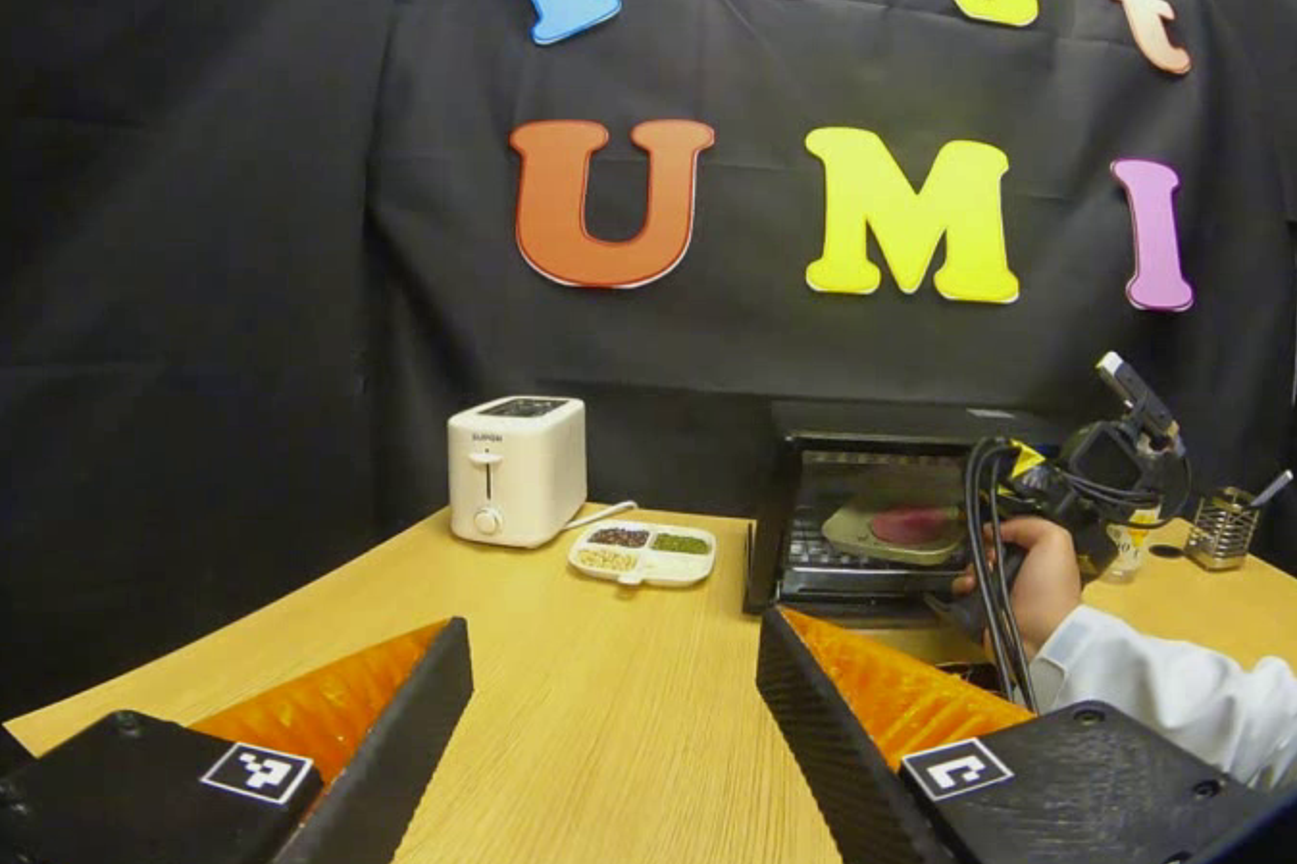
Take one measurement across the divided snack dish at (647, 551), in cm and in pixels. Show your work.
Physical size ≈ 15.0 cm
Edges: (568, 555), (716, 555)
Size in pixels = 716 - 568 = 148 px
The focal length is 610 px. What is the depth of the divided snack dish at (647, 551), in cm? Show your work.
Distance = focal length × physical size / size in pixels = 610 × 15.0 / 148 = 61.8 cm
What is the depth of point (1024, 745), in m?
0.06
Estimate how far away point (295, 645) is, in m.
0.39
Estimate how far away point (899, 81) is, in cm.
82.3
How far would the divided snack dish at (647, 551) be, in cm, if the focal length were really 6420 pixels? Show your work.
Distance = focal length × physical size / size in pixels = 6420 × 15.0 / 148 = 650.7 cm
